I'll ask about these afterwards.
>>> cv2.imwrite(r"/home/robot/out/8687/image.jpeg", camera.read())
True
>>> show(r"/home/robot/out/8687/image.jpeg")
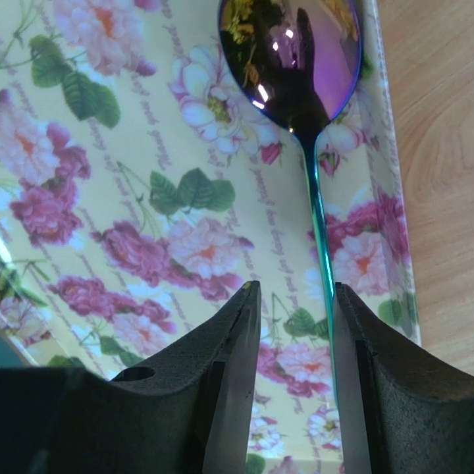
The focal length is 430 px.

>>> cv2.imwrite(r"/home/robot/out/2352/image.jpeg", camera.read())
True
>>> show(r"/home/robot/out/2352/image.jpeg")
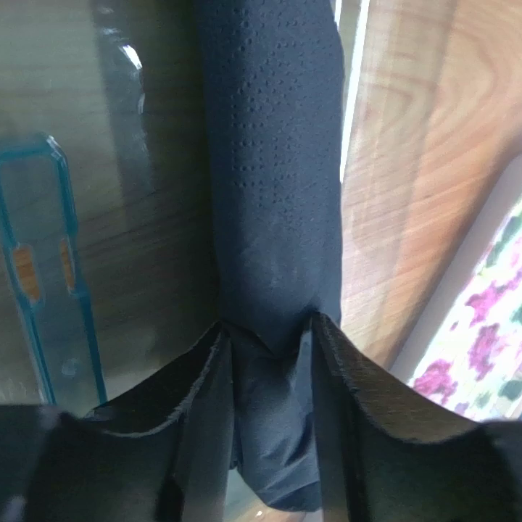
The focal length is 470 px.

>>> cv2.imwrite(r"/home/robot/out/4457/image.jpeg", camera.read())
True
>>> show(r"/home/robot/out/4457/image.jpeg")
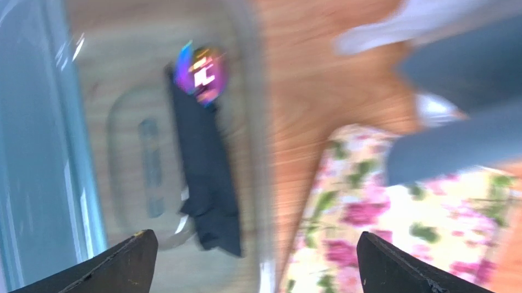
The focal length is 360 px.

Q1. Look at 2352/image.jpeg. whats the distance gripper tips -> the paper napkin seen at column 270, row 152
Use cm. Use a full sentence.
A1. The paper napkin seen at column 270, row 152 lies roughly 6.2cm from the fingertips.

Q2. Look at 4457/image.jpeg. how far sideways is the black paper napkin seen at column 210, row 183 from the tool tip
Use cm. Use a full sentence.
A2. Compared with the fingertips, the black paper napkin seen at column 210, row 183 sits off to the side by 5.4cm to the left.

